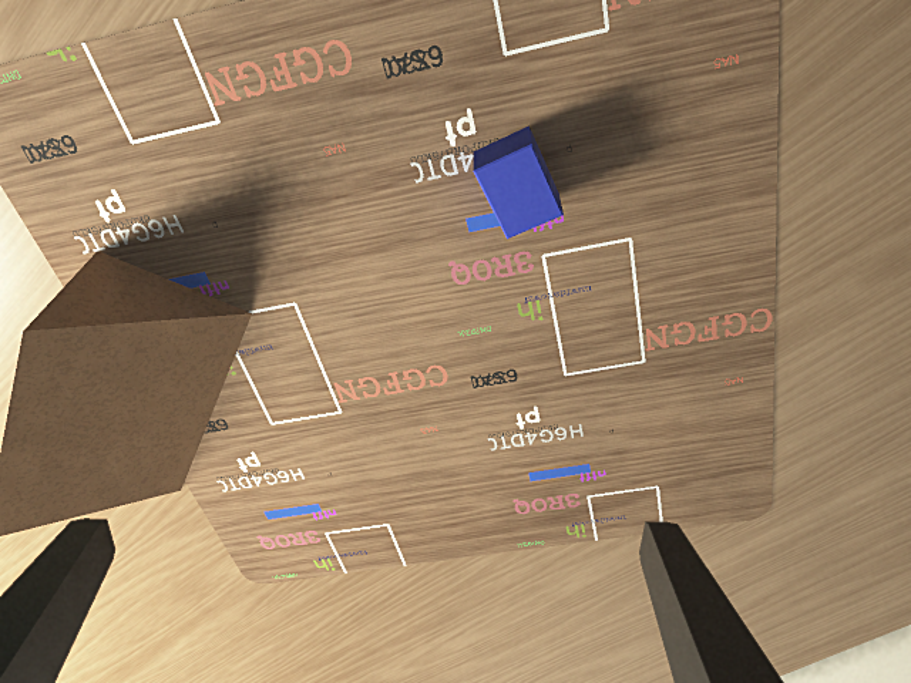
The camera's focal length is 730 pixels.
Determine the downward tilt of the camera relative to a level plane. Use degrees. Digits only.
55
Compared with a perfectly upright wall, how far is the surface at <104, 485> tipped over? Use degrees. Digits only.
48
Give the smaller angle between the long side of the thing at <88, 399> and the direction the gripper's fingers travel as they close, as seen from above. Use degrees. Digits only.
65
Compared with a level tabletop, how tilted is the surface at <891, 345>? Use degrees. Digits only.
0
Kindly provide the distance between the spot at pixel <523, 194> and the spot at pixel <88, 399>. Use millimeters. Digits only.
207
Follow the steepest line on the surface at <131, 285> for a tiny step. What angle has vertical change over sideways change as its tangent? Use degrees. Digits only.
90
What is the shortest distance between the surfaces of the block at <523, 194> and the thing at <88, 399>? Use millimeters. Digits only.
128
